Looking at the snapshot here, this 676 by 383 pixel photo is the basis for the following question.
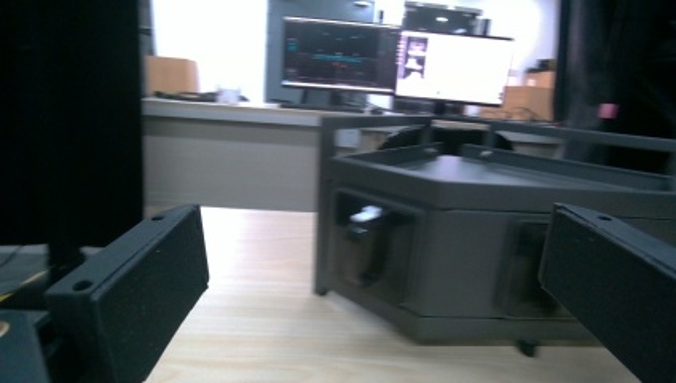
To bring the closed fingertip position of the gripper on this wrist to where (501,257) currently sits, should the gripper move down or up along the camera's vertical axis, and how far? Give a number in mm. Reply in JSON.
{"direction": "down", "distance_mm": 43}

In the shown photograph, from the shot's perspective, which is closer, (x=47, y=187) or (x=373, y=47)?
(x=47, y=187)

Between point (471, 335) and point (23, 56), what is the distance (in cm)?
148.8

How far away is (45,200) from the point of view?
1.20 m

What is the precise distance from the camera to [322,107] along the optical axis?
183.7cm

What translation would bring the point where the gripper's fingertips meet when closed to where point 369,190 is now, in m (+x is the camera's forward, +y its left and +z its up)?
(0.172, -0.016, 0.009)

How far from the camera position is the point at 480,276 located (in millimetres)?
268

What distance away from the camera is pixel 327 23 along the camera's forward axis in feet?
6.00

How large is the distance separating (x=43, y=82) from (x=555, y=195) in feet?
4.90

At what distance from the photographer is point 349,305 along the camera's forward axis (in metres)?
0.35

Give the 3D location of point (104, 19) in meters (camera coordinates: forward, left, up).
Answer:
(1.206, 0.820, 0.604)

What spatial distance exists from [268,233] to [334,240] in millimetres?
211

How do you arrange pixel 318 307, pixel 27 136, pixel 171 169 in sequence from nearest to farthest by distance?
1. pixel 318 307
2. pixel 27 136
3. pixel 171 169

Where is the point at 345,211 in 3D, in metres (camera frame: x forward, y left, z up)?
(0.304, -0.006, -0.017)

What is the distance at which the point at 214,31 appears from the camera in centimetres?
395.9

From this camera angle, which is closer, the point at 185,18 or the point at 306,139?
the point at 306,139

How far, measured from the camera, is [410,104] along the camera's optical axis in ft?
6.55

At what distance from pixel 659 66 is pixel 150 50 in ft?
16.02

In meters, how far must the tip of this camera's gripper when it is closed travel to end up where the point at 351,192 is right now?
0.18

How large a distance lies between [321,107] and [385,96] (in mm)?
384

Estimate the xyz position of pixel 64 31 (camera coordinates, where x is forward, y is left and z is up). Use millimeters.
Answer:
(1185, 943, 555)

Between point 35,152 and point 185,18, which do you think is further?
point 185,18

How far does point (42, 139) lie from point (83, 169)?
0.556 ft

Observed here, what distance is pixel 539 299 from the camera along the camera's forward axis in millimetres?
274

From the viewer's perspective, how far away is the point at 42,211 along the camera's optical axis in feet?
3.99

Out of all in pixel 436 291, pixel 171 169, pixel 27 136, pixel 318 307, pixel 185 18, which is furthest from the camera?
pixel 185 18

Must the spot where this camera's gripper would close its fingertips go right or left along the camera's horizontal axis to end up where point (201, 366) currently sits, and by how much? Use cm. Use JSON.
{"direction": "left", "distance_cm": 11.0}
